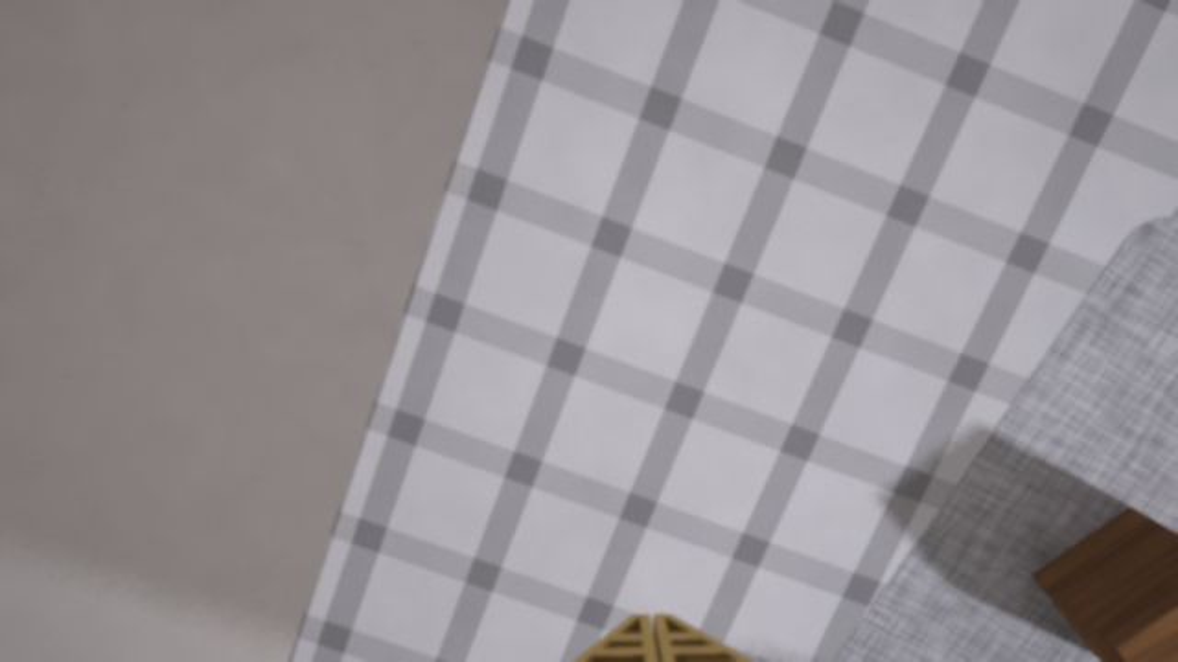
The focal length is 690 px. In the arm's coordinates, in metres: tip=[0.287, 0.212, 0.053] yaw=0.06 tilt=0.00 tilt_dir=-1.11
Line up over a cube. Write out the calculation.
Cube: at (1120, 589)
Where the gripper would land: (629, 460)
Gap right in the image ≈ 0.163 m
Gap up in the image ≈ -0.040 m
Image right, in the arm's axes = (cos(yaw), sin(yaw)) = (cos(0.06), sin(0.06)) = (0.998, 0.060)
Image up, in the arm's axes = (-sin(yaw), cos(yaw)) = (-0.060, 0.998)
Move = gap right · image right + gap up · image up = 0.163 · (0.998, 0.060) + (-0.040) · (-0.060, 0.998) = (0.165, -0.030) m
Goal = tip + move = (0.287, 0.212) + (0.165, -0.030) = (0.452, 0.182) m
Distance to move = √(0.165² + (-0.030)²) = 0.168 m
Lined up to begin with (within 0.02 m)? 0.168 ≥ 0.02, so no
